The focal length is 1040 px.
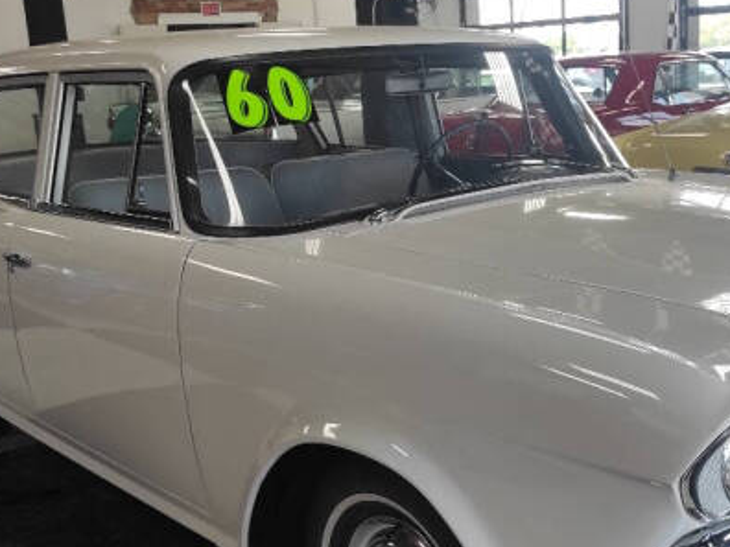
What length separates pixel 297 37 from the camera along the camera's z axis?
9.31ft

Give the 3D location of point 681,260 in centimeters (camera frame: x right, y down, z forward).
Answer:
(64, -3, 206)

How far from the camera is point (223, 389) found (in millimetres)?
2249

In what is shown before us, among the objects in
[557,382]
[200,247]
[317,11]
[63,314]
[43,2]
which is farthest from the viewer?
[317,11]

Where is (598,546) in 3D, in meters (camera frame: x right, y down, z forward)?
(0.36, 0.42, 1.57)

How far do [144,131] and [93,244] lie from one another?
0.32m

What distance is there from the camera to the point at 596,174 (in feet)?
9.85

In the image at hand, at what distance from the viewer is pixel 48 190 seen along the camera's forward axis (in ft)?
10.0

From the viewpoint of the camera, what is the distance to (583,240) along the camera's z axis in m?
2.26

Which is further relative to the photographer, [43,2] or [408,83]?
[43,2]

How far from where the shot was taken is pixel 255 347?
84.9 inches

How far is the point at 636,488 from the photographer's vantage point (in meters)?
1.52

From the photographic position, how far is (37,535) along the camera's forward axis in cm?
329

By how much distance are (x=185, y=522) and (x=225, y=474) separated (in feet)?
1.10

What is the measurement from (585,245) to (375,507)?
2.35ft

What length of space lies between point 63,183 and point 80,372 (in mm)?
575

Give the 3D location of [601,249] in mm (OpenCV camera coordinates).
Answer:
(504, -51, 2169)

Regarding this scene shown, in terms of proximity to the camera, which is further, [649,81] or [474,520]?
[649,81]

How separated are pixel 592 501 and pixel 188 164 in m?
1.36

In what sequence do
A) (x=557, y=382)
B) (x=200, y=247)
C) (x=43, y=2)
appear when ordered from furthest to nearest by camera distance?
(x=43, y=2), (x=200, y=247), (x=557, y=382)

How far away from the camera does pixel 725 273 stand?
196 centimetres

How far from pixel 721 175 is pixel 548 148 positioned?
565mm

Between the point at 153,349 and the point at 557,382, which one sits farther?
the point at 153,349
